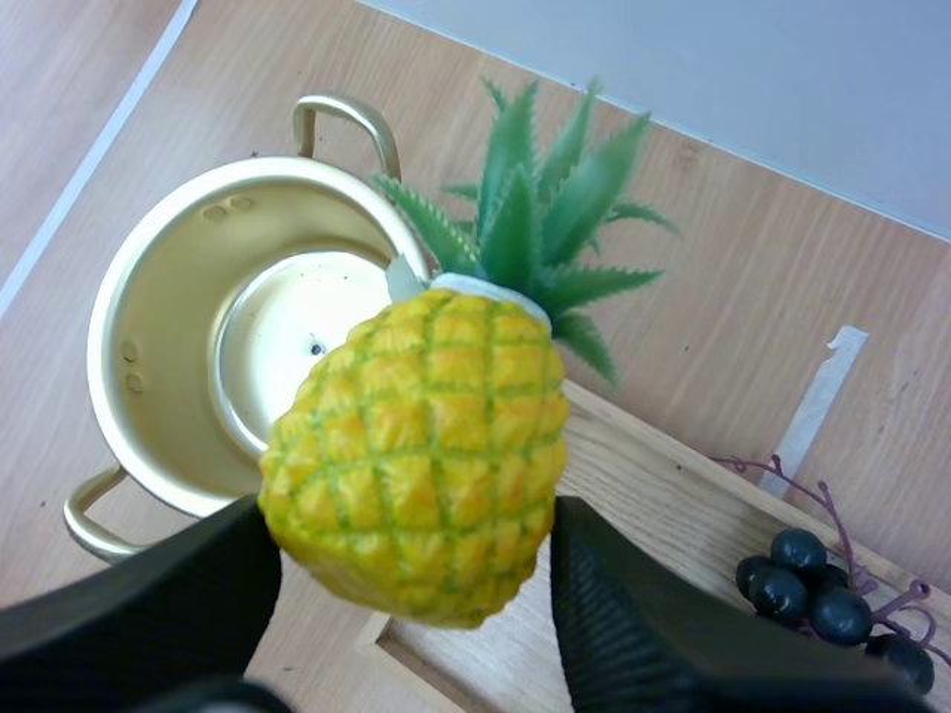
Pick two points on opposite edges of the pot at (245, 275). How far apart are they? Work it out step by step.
Physical size ≈ 20.8 cm
Opposite edges: (66, 520), (385, 123)
Size in pixels = √((385 - 66)² + (520 - 123)²) = 509 px
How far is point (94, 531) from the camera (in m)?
0.229
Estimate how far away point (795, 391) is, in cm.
27.5
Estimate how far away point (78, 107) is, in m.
0.382
